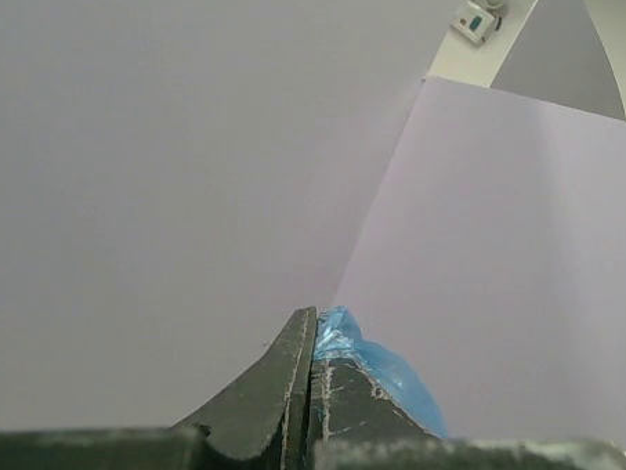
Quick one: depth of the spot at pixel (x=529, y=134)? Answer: Approximately 774 millimeters.
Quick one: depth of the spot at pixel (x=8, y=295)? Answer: Approximately 529 millimeters.
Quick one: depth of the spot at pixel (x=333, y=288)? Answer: Approximately 949 millimeters.
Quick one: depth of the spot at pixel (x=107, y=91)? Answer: Approximately 527 millimeters.
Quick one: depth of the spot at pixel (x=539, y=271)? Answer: Approximately 733 millimeters.
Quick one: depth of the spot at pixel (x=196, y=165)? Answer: Approximately 639 millimeters.
